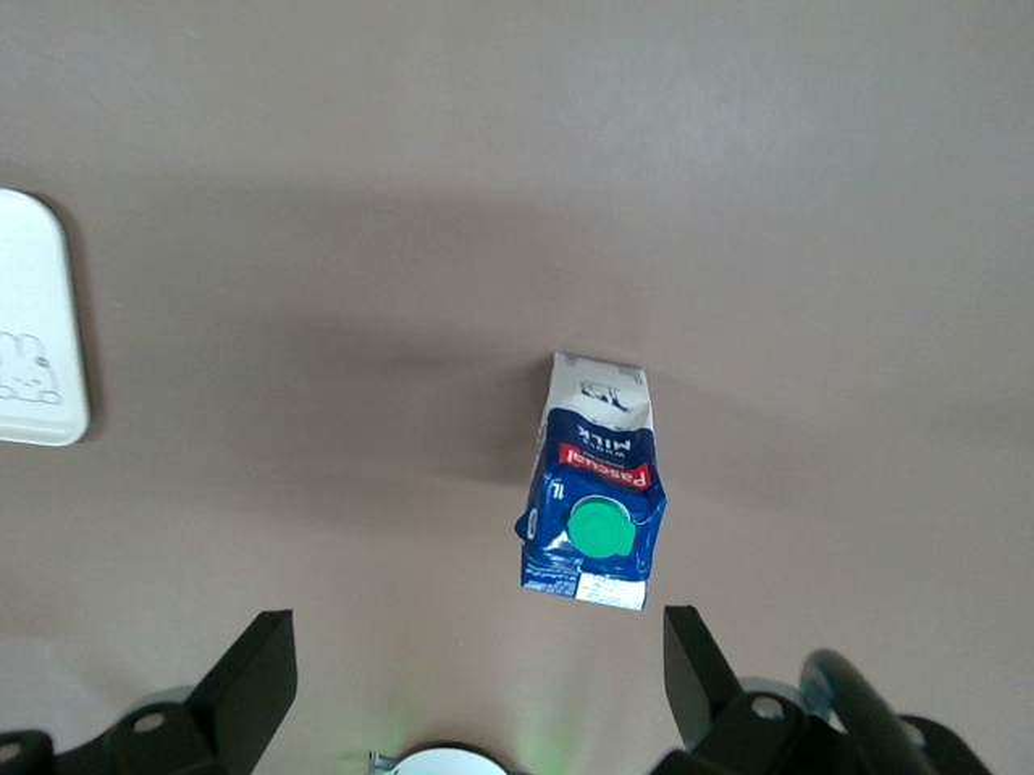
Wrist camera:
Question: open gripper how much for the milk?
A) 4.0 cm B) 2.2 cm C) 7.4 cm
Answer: C) 7.4 cm

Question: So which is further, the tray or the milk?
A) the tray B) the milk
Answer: A) the tray

